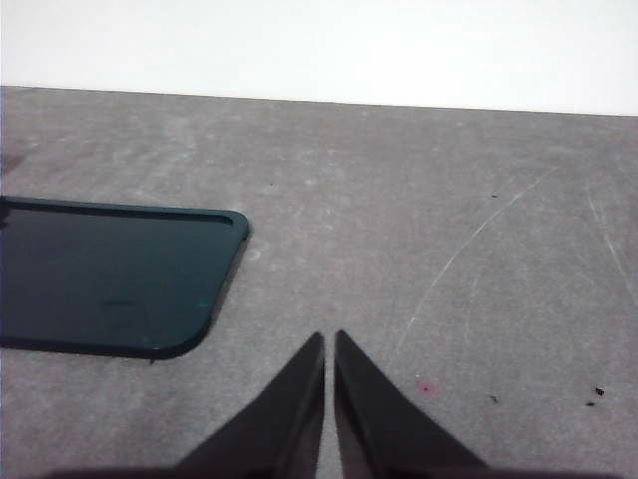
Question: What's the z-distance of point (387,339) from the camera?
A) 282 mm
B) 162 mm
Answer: A) 282 mm

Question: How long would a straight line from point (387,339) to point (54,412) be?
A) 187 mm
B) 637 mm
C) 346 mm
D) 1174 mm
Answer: A) 187 mm

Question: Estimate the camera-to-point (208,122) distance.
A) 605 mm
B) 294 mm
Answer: A) 605 mm

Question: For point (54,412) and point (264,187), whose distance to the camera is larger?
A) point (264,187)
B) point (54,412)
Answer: A) point (264,187)

